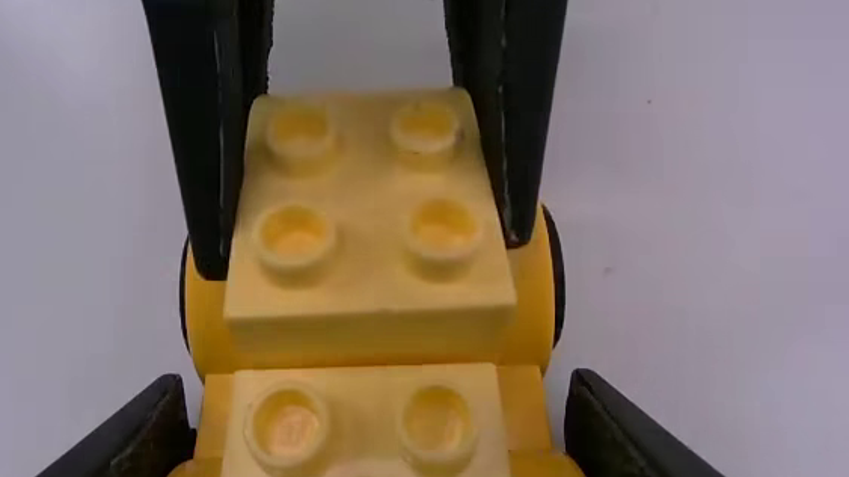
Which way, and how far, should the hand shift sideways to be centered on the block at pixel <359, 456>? left 0.2 cm
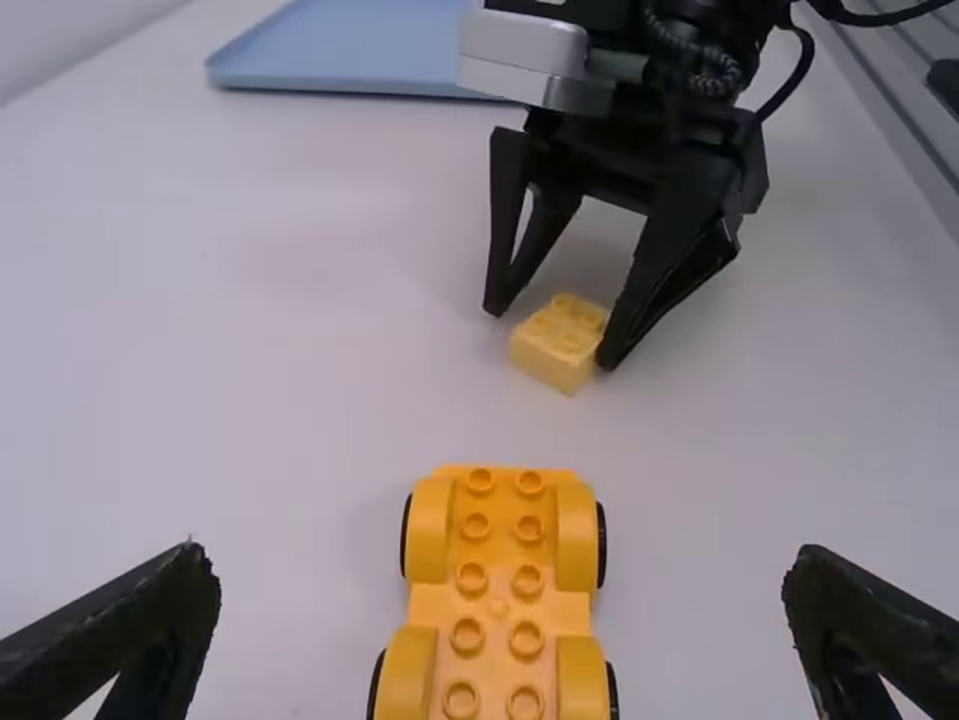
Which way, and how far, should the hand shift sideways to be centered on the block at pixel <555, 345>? right 2.5 cm
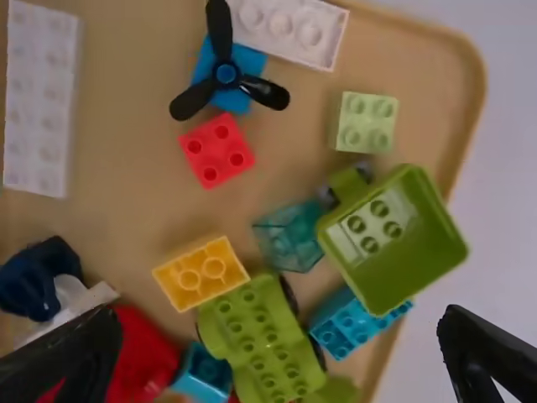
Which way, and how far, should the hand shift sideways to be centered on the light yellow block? left 4.4 cm
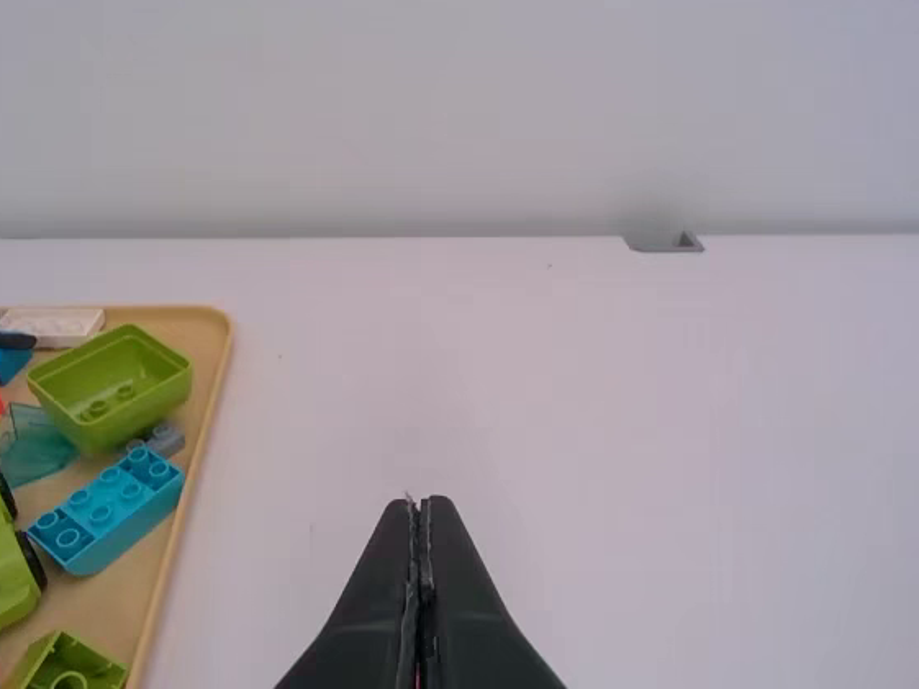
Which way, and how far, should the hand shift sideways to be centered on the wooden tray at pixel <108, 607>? left 12.9 cm
